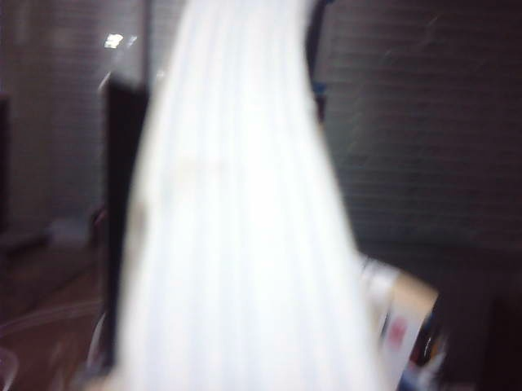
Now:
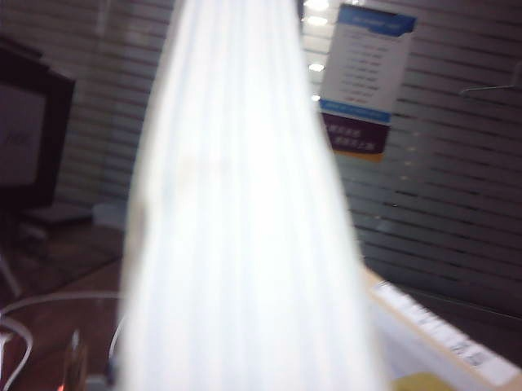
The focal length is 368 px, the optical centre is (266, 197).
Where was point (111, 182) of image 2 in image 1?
[62, 196]
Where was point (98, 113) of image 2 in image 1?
[35, 130]
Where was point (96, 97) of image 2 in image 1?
[30, 114]
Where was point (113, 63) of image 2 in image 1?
[42, 76]
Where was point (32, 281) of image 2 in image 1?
[4, 305]
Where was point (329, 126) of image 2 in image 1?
hidden
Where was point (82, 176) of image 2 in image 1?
[31, 196]
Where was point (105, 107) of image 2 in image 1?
[42, 123]
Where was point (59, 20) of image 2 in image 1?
out of view
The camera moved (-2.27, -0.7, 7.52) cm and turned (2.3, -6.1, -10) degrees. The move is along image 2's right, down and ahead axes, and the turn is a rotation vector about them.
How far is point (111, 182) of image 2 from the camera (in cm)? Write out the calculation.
Match in image 1: (62, 196)
Lens distortion: small
Without the rotation = (62, 196) rotated by (-2.3, 6.1, 10) degrees = (112, 180)
Disparity in y = 180 − 182 = -2 px, too small to triangulate
Depth by eye ≈ 167.3 cm
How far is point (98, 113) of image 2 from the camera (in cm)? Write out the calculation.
Match in image 1: (35, 130)
Lens distortion: small
Without the rotation = (35, 130) rotated by (-2.3, 6.1, 10) degrees = (100, 115)
Disparity in x = 100 − 98 = 2 px, too small to triangulate
Depth by eye ≈ 161.6 cm
